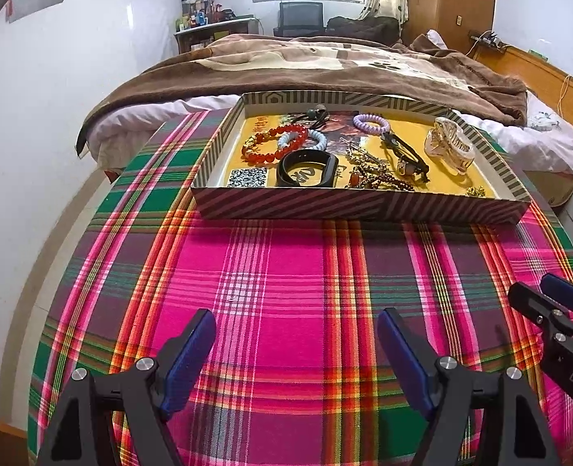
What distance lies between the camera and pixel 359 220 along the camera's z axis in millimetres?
200

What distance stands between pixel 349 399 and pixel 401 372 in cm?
5.1

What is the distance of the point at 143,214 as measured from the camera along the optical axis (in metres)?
0.218

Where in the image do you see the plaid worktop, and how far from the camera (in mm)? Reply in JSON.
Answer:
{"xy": [293, 276], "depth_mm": 169}

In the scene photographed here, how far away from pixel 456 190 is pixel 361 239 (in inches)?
5.29

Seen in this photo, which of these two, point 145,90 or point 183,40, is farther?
point 183,40

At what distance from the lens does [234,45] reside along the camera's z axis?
2.785 ft

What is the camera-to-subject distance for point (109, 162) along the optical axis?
1.870 ft

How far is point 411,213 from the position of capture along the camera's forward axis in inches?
7.42

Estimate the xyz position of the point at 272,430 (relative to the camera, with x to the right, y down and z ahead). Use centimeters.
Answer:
(-0.9, 10.4, 10.4)

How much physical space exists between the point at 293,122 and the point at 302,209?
17.6cm

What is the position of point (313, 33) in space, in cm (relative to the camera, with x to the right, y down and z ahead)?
(23.7, -197.3, 191.0)

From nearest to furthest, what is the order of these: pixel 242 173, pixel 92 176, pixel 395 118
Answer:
pixel 242 173 < pixel 395 118 < pixel 92 176

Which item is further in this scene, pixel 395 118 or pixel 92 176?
pixel 92 176

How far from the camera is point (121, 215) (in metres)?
0.221

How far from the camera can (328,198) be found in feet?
0.591

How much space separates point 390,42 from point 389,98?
2.213 m

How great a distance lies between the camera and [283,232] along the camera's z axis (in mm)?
195
